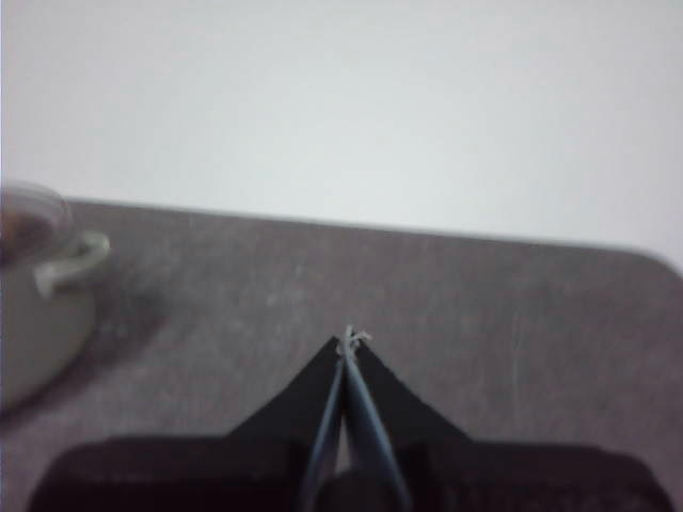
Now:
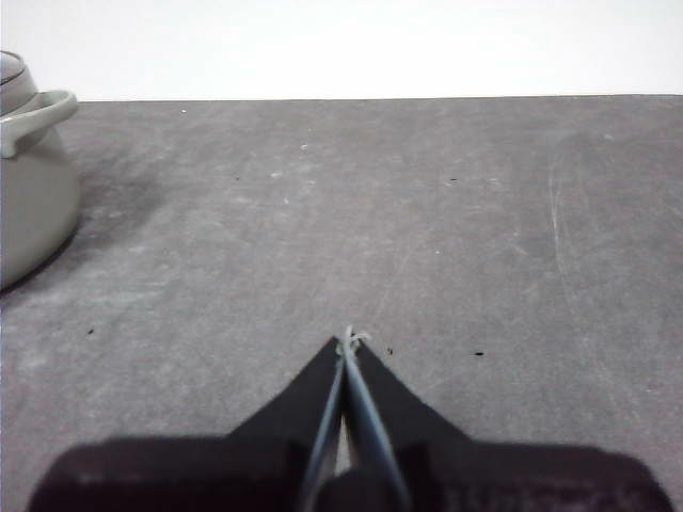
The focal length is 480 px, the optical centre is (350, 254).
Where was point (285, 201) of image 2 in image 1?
[278, 327]
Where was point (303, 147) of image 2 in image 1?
[298, 271]
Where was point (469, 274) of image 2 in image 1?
hidden
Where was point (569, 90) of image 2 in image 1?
[535, 232]
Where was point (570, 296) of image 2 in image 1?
hidden
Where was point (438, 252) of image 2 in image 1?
hidden
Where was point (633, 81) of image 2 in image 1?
[591, 230]
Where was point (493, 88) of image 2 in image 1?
[469, 225]
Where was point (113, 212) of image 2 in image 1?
[120, 329]
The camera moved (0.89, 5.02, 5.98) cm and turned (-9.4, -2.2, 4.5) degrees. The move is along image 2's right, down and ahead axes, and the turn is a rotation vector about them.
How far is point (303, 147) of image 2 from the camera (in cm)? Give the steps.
In image 1: (298, 271)
Lens distortion: small
Corrected for the turn = (298, 271) rotated by (9.4, 2.2, -4.5) degrees = (315, 195)
Shift in y = 195 - 147 = 48 px
Pixels from centre = 195 - 254 = -59 px
Depth = (focal length * move down - pixels from centre * move ahead) / shift = (480 * 5.02 - (-59) * 5.98) / 48 = (2409.6 - (-352.82)) / 48 = 2762.42 / 48 = 57.6 cm
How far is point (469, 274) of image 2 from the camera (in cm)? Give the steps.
In image 1: hidden, so can't triangulate
Depth ≈ 35.4 cm
